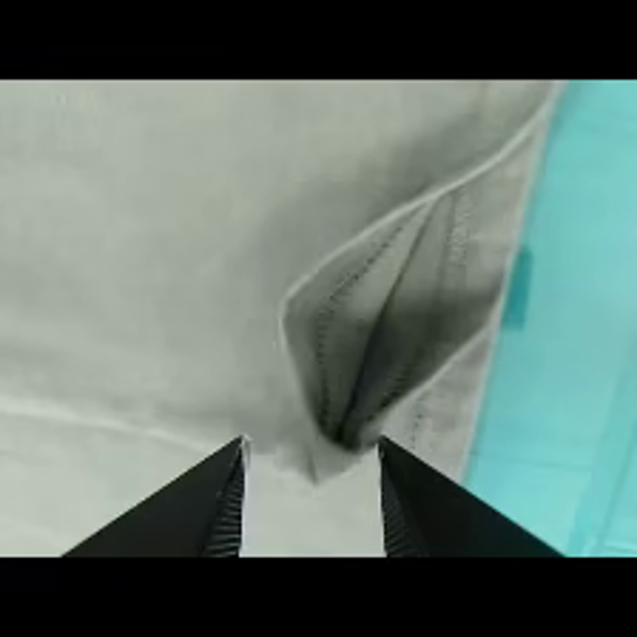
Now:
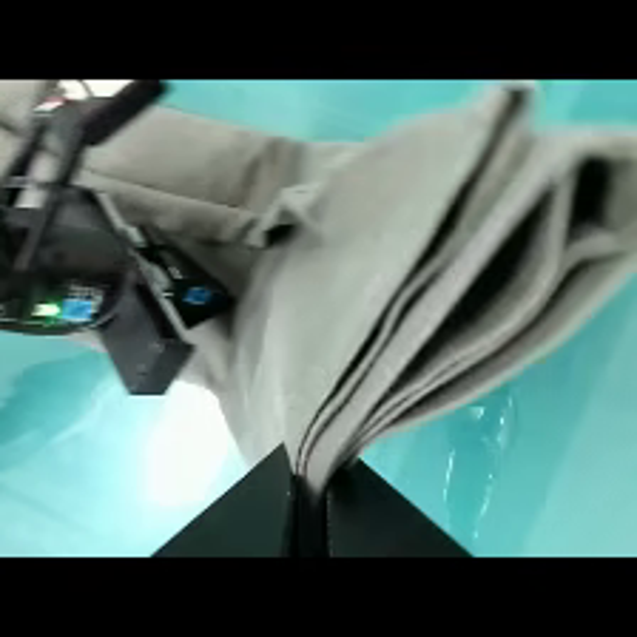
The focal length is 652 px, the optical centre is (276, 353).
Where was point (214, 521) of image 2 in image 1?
on the gripper
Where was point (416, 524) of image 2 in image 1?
on the gripper
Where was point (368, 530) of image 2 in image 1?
on the gripper
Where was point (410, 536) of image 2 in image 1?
on the gripper
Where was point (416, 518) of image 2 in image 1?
on the gripper
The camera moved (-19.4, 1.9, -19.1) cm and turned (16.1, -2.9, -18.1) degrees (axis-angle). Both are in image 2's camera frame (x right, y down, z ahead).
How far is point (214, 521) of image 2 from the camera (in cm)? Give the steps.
Same point in image 1: it moves with the camera, so can't triangulate
Estimated depth: about 12.0 cm
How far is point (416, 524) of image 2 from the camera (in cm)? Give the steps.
Same point in image 1: it moves with the camera, so can't triangulate
Estimated depth: about 11.8 cm
